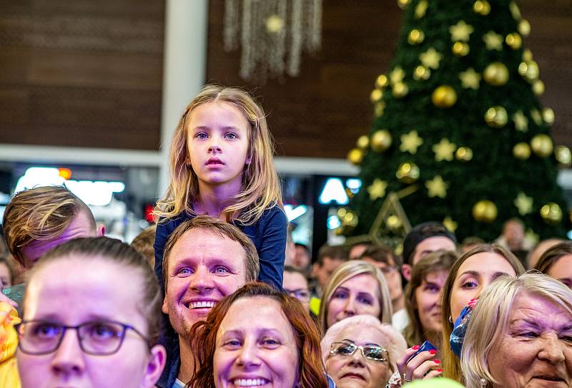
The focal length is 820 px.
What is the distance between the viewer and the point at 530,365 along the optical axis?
8.57ft

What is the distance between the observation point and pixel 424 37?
7.47 m

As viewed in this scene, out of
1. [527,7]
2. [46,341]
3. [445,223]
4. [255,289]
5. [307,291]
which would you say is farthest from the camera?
[527,7]

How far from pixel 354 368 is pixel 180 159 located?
3.83ft

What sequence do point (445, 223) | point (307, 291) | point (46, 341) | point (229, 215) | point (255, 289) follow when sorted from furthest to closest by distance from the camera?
point (445, 223) → point (307, 291) → point (229, 215) → point (255, 289) → point (46, 341)

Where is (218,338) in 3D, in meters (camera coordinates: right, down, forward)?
(-0.20, 0.43, 2.44)

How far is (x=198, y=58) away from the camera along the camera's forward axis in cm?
1265

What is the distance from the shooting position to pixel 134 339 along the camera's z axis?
1747mm

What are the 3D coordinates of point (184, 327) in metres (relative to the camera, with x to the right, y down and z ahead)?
(-0.34, 0.45, 2.76)

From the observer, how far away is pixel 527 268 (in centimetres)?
544

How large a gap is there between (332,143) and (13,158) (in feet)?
16.6

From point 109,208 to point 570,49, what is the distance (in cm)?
778

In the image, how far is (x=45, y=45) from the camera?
13180mm

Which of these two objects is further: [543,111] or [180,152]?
[543,111]

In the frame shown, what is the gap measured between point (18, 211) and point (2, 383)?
3.36ft

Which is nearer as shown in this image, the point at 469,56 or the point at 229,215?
the point at 229,215

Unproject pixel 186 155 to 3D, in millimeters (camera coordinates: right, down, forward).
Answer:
(-432, -167, 3576)

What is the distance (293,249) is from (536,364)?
3.12 meters

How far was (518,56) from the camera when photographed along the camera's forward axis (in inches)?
290

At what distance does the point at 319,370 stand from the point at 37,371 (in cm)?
100

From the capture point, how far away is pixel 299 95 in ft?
42.9

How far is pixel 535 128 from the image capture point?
736cm

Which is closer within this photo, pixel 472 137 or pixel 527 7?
pixel 472 137
